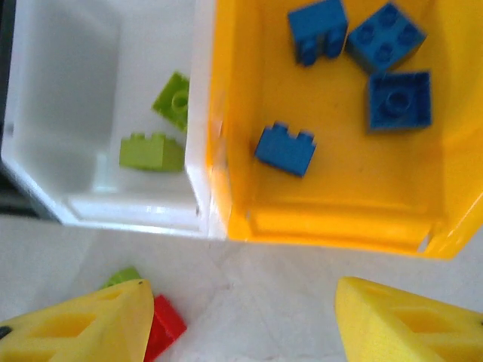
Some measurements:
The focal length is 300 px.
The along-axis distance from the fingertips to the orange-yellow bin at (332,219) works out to 6.0 cm.
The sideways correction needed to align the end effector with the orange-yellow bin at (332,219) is 4.7 cm to the right.
